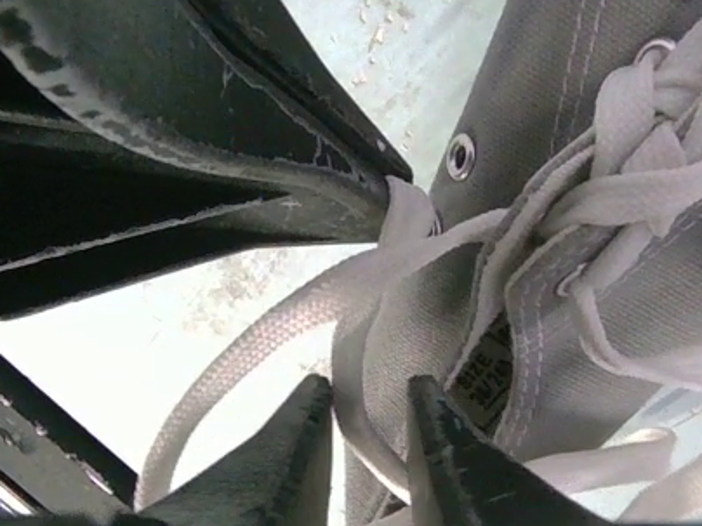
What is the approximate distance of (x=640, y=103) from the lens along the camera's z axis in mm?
108

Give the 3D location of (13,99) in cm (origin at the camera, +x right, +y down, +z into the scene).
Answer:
(-3.4, -1.6, 7.6)

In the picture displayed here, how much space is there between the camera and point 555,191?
11.4cm

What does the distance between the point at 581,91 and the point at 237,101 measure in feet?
0.213

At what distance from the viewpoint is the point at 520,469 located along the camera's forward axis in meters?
0.092

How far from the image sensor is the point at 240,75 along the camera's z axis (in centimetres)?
9.4

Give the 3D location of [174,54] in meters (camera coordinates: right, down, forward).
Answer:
(-0.019, -0.022, 0.080)

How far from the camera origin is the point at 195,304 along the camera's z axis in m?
0.239

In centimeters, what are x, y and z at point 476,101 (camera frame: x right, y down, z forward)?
(2.3, -3.0, 14.0)

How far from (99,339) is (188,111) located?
0.197 meters

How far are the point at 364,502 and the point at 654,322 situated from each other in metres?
0.070

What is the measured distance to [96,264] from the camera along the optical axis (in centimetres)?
12.5

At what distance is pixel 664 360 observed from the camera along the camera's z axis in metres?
0.133

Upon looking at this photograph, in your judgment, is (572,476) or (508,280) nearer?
(508,280)

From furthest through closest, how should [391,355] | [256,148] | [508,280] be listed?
1. [391,355]
2. [508,280]
3. [256,148]

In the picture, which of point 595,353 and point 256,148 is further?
point 595,353

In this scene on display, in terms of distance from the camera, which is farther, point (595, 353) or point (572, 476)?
point (572, 476)

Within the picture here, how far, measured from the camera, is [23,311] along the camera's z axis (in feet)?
0.396

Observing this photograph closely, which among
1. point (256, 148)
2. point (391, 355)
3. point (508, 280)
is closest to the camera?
point (256, 148)

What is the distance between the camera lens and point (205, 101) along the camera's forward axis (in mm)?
85

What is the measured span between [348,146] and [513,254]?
32 mm

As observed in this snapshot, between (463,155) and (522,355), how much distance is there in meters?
0.040

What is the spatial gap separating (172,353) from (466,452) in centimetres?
17.2
